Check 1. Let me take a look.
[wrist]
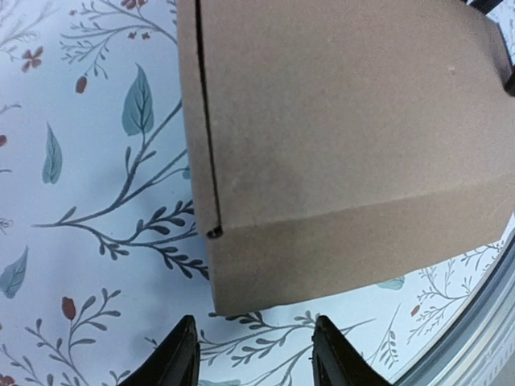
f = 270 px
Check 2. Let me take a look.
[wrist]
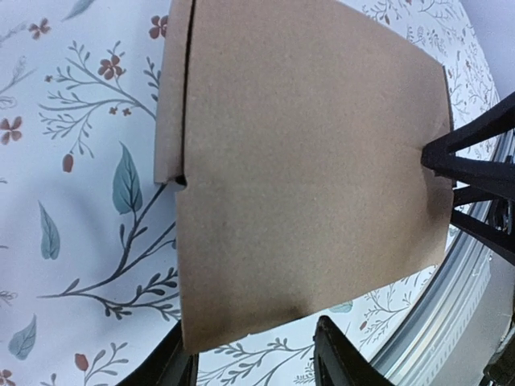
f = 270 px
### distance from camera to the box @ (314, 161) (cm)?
10.2 cm

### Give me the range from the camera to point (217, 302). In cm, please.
8.6 cm

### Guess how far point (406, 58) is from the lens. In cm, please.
12.7 cm

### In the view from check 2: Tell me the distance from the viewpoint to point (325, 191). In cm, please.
10.5 cm

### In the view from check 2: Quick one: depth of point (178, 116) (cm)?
7.8 cm

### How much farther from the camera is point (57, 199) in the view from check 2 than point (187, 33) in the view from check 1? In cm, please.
4.2 cm

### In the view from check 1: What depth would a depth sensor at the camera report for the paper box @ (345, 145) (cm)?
6.8 cm

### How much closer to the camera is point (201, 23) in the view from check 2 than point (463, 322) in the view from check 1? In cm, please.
9.5 cm

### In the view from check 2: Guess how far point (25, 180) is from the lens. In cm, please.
9.5 cm

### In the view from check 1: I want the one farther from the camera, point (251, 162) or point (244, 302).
point (244, 302)

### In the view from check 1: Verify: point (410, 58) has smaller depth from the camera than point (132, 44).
yes

